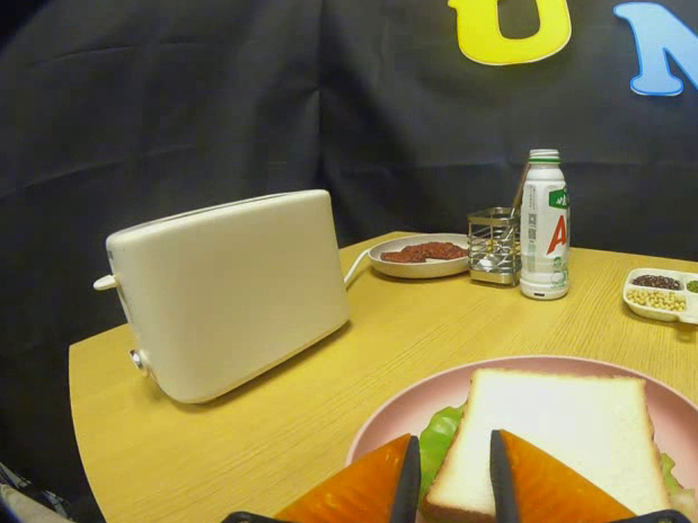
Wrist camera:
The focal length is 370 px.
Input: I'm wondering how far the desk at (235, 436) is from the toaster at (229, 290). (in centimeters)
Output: 13.4
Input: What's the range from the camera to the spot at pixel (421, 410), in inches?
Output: 8.4
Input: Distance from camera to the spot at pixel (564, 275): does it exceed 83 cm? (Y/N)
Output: N
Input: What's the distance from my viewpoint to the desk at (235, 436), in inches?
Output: 9.8
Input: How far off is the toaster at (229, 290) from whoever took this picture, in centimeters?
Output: 30.2
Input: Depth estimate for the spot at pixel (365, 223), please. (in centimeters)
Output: 105.4
